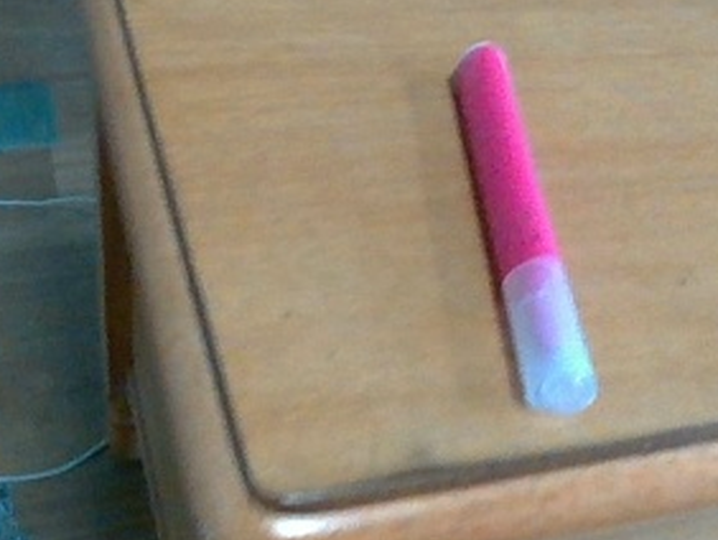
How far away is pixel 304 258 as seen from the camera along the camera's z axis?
264mm

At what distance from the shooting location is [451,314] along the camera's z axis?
25.7 cm

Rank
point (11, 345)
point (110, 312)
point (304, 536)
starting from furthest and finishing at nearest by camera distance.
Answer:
1. point (11, 345)
2. point (110, 312)
3. point (304, 536)

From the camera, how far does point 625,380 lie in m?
0.249

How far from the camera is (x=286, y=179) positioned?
28.8cm

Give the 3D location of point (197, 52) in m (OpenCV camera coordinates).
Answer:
(-0.052, -0.070, 0.331)

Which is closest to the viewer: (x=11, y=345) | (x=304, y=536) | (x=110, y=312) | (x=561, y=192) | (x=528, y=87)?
(x=304, y=536)

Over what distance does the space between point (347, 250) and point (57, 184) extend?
891 mm

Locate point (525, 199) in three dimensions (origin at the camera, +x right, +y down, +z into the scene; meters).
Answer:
(0.044, -0.018, 0.272)

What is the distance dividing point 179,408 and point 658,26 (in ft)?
0.836

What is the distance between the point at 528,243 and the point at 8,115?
103.4cm

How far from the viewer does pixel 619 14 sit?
39.5 centimetres

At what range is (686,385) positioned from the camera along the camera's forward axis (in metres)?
0.250

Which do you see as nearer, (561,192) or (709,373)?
(709,373)

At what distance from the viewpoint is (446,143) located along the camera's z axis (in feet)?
1.026

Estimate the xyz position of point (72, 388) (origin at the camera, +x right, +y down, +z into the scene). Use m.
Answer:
(-0.254, 0.105, 0.889)

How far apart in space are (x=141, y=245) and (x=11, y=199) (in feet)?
2.807

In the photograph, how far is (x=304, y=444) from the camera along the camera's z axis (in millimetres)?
219

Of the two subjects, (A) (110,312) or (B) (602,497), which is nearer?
(B) (602,497)

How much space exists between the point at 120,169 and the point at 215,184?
0.108 feet

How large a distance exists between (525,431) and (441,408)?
0.020 metres

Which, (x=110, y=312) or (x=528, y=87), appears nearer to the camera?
(x=528, y=87)

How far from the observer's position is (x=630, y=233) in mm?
293
